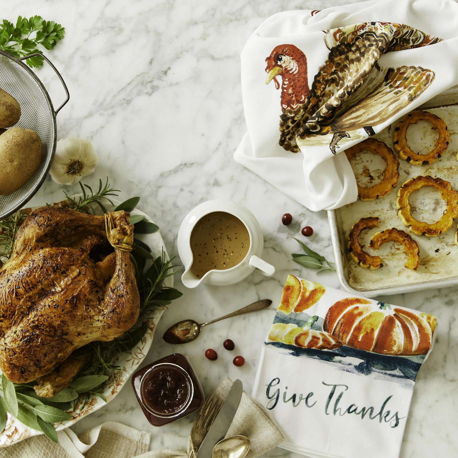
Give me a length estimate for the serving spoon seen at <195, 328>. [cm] 15.1
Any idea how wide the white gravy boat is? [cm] 10.4
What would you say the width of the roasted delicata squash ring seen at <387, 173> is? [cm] 7.5
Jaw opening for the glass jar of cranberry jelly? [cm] 7.7
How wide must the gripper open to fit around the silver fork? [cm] 2.1
